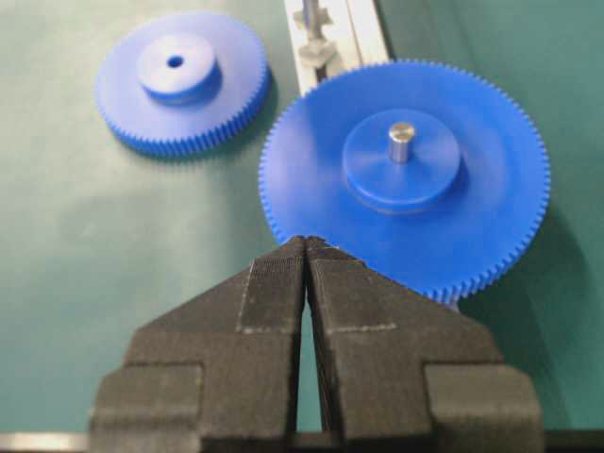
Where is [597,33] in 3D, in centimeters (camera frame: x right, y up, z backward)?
(20.0, 13.5, -40.9)

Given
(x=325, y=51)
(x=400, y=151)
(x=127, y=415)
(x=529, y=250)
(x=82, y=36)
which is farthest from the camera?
(x=82, y=36)

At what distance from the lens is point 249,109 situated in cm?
39.8

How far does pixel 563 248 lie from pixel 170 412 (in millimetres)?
307

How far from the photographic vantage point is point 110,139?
16.08 inches

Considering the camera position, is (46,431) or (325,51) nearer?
(46,431)

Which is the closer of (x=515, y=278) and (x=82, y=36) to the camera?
(x=515, y=278)

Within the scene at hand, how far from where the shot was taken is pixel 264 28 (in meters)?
0.442

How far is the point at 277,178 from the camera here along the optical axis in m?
0.319

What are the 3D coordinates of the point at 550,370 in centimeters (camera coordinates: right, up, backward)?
(12.7, -6.8, -30.7)

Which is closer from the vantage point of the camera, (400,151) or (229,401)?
(229,401)

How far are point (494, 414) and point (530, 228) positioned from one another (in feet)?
0.767

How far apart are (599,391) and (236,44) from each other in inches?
12.07

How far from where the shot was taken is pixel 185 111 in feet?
1.300

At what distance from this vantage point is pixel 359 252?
29.8 cm

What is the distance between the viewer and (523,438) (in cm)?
7.5

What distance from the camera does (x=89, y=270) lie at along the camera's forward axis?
14.24 inches

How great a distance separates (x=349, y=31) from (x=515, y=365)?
0.235m

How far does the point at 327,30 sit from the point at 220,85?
80mm

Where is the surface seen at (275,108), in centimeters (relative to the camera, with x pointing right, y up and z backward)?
(-1.5, 8.4, -40.6)

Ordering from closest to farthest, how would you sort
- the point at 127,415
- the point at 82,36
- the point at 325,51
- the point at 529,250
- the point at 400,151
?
the point at 127,415 < the point at 400,151 < the point at 529,250 < the point at 325,51 < the point at 82,36

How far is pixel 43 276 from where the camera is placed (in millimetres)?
363

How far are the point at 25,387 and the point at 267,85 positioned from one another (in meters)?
0.237
